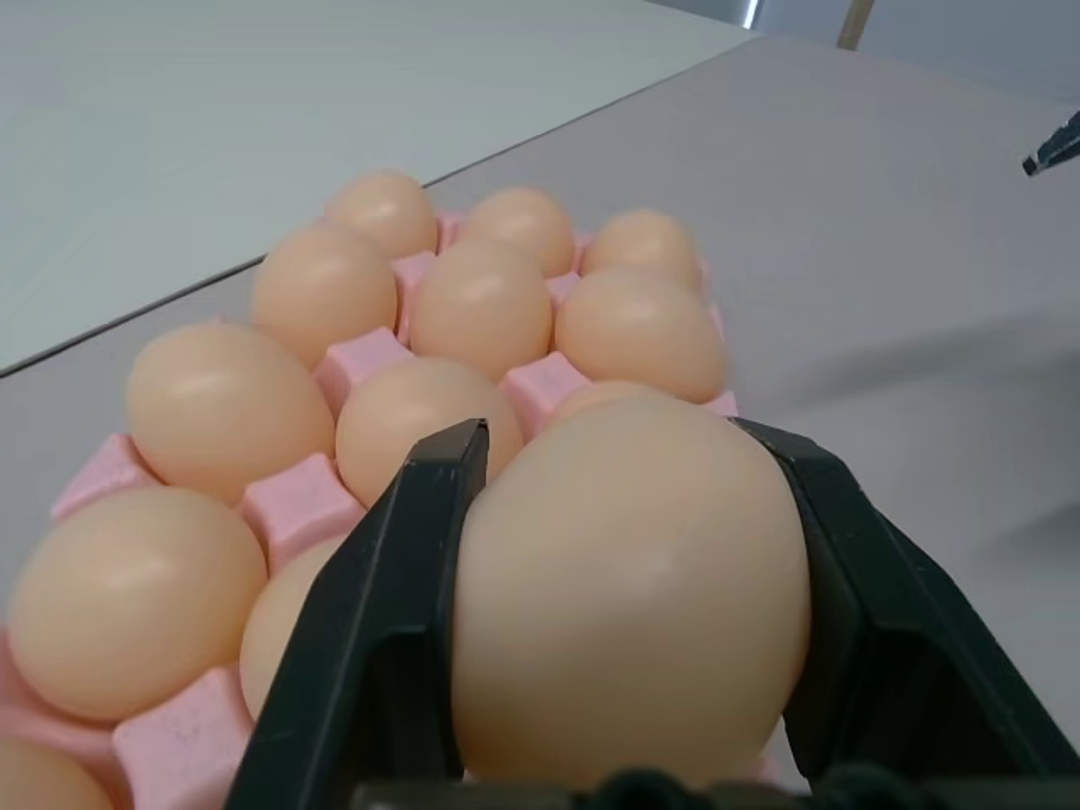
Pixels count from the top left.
From the image, the width of the egg at pixel (x=226, y=409) is estimated at 36mm.
